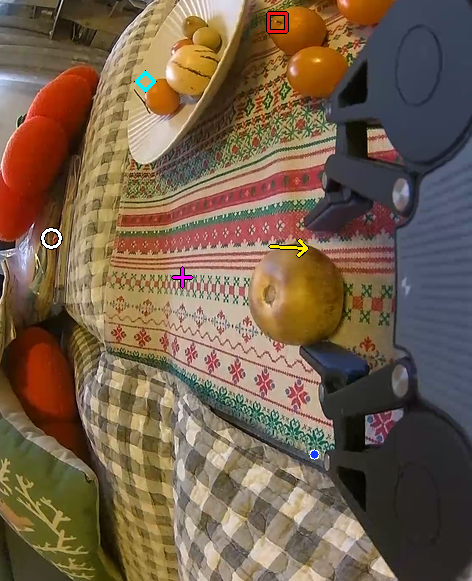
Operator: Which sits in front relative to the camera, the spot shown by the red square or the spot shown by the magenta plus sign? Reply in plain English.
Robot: The spot shown by the red square.
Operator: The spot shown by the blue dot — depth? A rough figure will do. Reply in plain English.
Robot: Its depth is about 6 inches.
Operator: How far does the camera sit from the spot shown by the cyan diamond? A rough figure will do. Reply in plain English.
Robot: 12 inches.
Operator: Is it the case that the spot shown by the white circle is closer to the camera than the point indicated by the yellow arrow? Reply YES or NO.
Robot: NO
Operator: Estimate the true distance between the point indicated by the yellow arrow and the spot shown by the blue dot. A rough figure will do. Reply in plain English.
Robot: It comes to 5 inches.
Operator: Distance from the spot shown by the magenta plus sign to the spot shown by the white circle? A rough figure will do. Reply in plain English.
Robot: About 15 inches apart.
